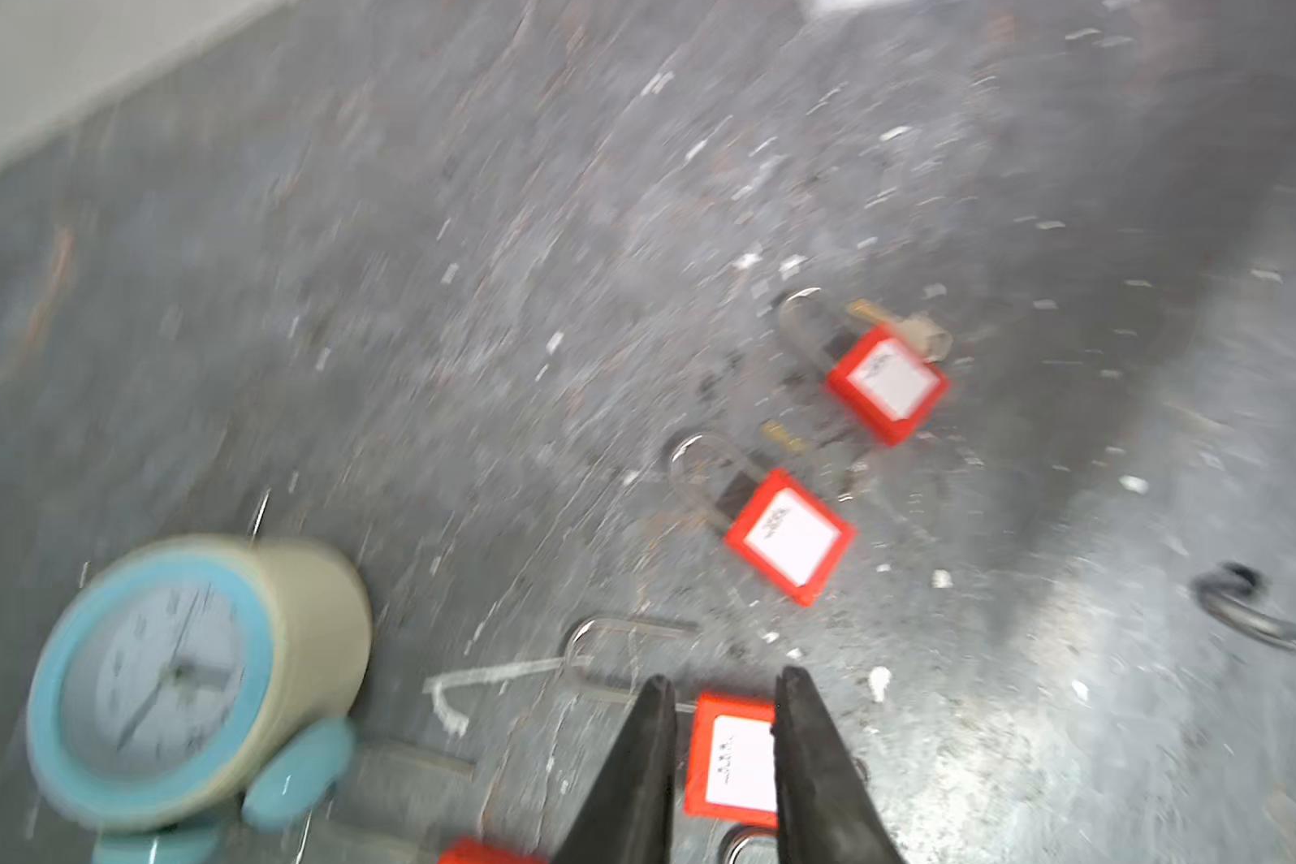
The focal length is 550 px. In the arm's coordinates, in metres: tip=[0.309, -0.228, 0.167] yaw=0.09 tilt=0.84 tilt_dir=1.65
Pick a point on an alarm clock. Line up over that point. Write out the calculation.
Alarm clock: pixel (200, 671)
Going straight down, the gripper lands at: (716, 662)
Error right in the image ≈ -0.180 m
Error up in the image ≈ 0.002 m
Image right, in the arm's axes = (cos(yaw), sin(yaw)) = (cos(0.09), sin(0.09)) = (0.996, 0.090)
Image up, in the arm's axes = (-sin(yaw), cos(yaw)) = (-0.090, 0.996)
Move = error right × image right + error up × image up = -0.180 × (0.996, 0.090) + 0.002 × (-0.090, 0.996) = (-0.179, -0.014) m
New position = tip + move = (0.309, -0.228) + (-0.179, -0.014) = (0.130, -0.242) m
Length of the move = √((-0.179)² + (-0.014)²) = 0.180 m
Lined up before moving (within 0.02 m)? 0.180 ≥ 0.02, so no
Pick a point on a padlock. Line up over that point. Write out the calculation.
Padlock: pixel (789, 535)
Going straight down, the gripper lands at: (716, 662)
Error right in the image ≈ 0.032 m
Error up in the image ≈ 0.048 m
Image right, in the arm's axes = (cos(yaw), sin(yaw)) = (cos(0.09), sin(0.09)) = (0.996, 0.090)
Image up, in the arm's axes = (-sin(yaw), cos(yaw)) = (-0.090, 0.996)
Move = error right × image right + error up × image up = 0.032 × (0.996, 0.090) + 0.048 × (-0.090, 0.996) = (0.028, 0.051) m
New position = tip + move = (0.309, -0.228) + (0.028, 0.051) = (0.337, -0.177) m
Length of the move = √(0.028² + 0.051²) = 0.058 m
Lined up before moving (within 0.02 m)? 0.058 ≥ 0.02, so no
